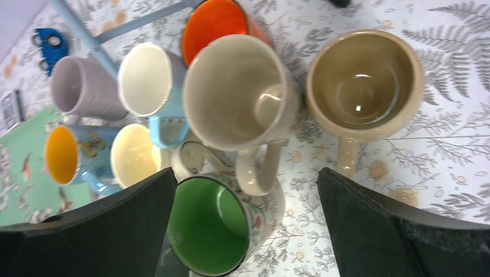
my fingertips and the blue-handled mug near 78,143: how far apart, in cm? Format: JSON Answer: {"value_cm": 28.2}
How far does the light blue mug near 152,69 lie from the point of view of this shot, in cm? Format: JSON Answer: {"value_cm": 28.9}
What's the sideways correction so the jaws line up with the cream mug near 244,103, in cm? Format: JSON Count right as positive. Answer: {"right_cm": -0.3}
